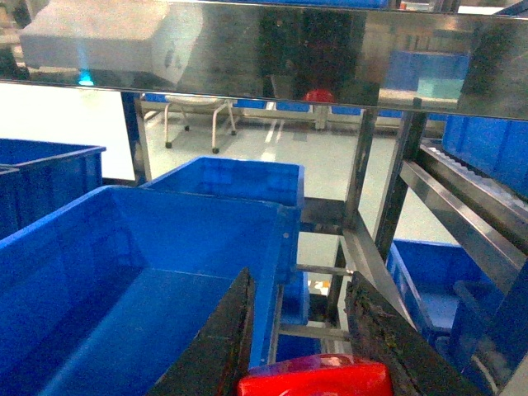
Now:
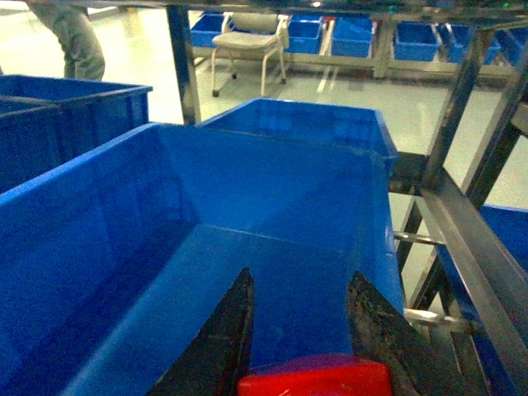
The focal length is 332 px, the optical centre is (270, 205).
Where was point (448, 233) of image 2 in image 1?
[359, 264]
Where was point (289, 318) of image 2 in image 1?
hidden
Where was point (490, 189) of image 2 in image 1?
[394, 228]
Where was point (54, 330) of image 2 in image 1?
[16, 363]
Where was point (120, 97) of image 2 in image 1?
[74, 158]
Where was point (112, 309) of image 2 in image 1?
[68, 342]
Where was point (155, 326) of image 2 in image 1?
[106, 353]
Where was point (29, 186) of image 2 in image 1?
[6, 242]
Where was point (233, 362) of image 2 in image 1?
on the gripper
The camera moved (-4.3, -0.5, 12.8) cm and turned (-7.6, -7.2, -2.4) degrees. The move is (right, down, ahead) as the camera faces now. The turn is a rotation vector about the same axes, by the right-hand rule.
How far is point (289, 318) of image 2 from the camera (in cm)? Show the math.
In image 1: hidden, so can't triangulate
Depth ≈ 39.0 cm
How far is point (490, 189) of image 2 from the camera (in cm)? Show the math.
In image 1: (394, 228)
Lens distortion: small
Without the rotation = (394, 228) rotated by (7.6, 7.2, 2.4) degrees = (444, 190)
Shift in x = 444 − 490 = -46 px
Pixels from centre = 444 − 270 = 174 px
Depth = (focal length × move right − pixels from centre × move ahead) ÷ shift = (332 × (-4.3) − 174 × 12.8) ÷ (-46) = (-1427.6 − 2227.2) ÷ (-46) = -3654.8 ÷ (-46) = 79.5 cm
